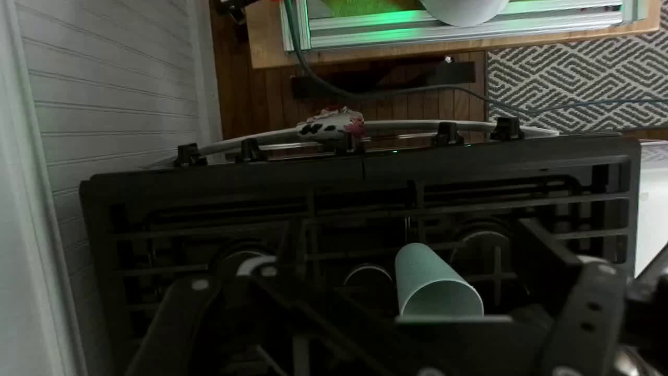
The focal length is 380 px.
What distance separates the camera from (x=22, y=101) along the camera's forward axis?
1.729ft

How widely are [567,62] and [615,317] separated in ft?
5.356

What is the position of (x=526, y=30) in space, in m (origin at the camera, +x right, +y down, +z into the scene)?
(0.275, -0.230, 0.552)

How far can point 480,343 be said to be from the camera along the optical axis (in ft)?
0.291

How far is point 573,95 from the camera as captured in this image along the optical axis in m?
1.444

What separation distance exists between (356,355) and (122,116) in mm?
837

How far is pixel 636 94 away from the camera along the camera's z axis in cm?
143.8

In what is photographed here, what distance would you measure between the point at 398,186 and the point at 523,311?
0.797ft

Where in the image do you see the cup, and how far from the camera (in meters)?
(433, 276), 0.398 meters

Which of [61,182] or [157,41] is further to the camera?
[157,41]

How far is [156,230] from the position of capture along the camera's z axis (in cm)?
54.5

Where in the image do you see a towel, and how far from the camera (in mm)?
(335, 124), 543 mm

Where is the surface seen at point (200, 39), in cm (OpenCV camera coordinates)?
(-43.6, -48.1, 122.7)

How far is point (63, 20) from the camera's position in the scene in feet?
2.027

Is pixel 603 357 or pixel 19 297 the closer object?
pixel 603 357

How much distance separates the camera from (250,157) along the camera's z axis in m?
0.553

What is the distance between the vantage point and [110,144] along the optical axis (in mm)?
719

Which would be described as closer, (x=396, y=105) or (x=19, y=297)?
(x=19, y=297)

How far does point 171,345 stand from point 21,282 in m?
0.598
